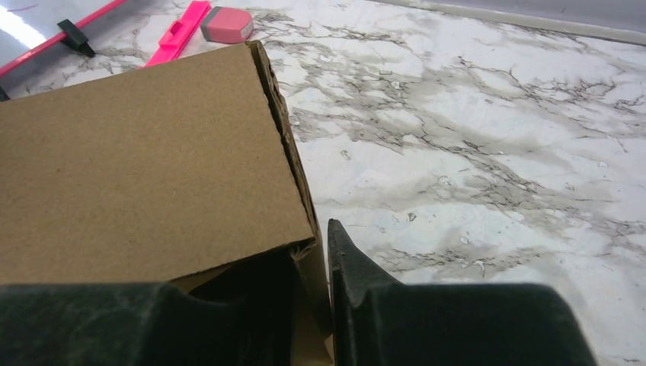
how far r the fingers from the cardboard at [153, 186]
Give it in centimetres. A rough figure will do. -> about 10 centimetres
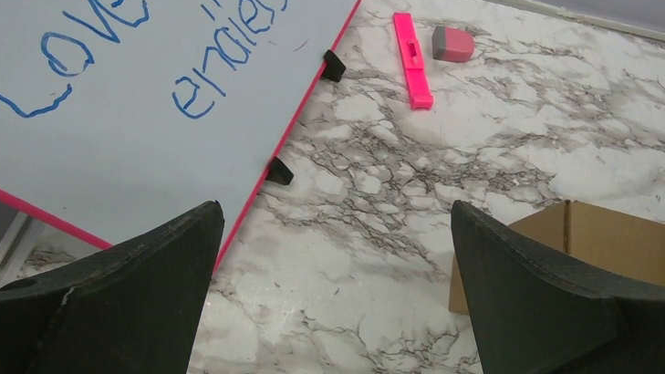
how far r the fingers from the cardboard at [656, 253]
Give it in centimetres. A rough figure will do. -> about 20 centimetres
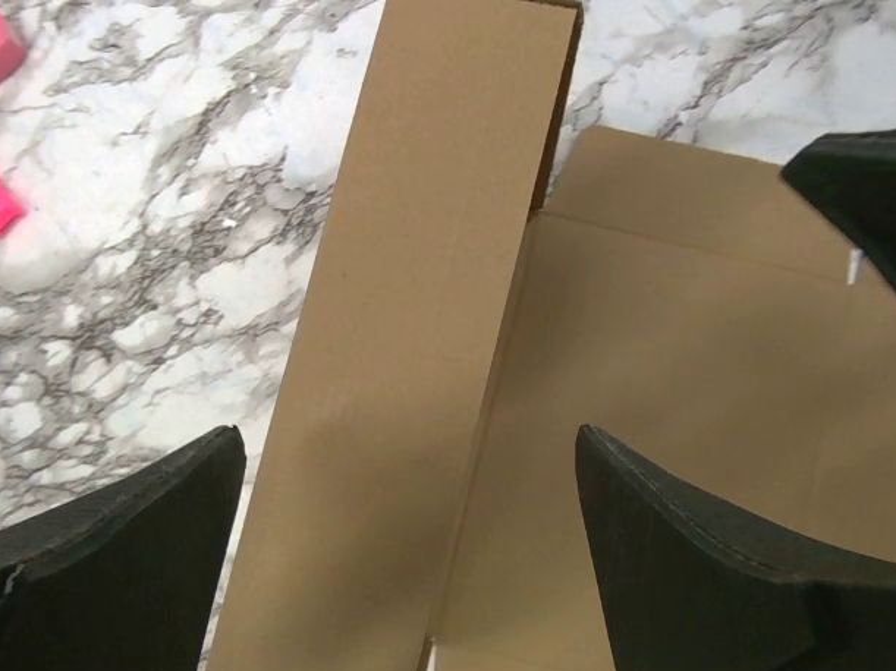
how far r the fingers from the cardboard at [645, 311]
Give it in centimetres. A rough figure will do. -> about 25 centimetres
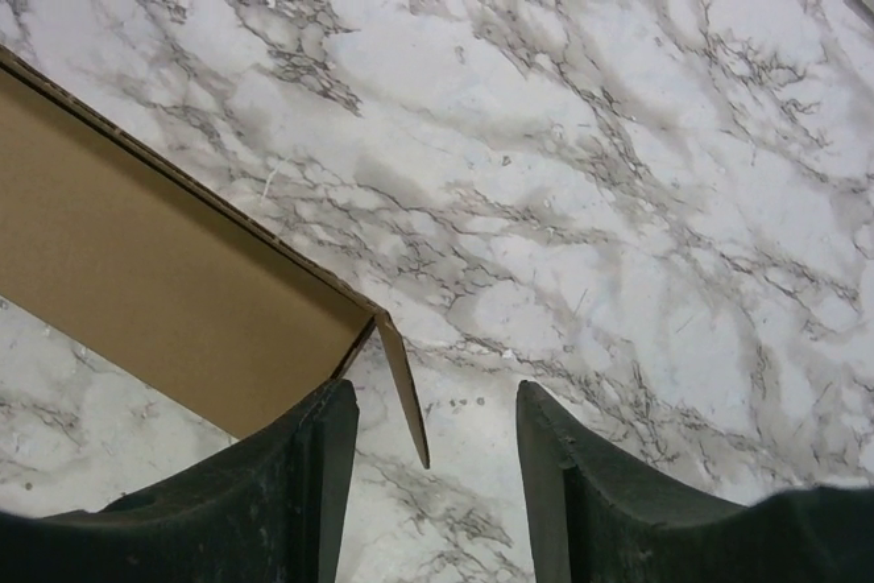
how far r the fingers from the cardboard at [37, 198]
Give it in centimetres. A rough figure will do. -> about 14 centimetres
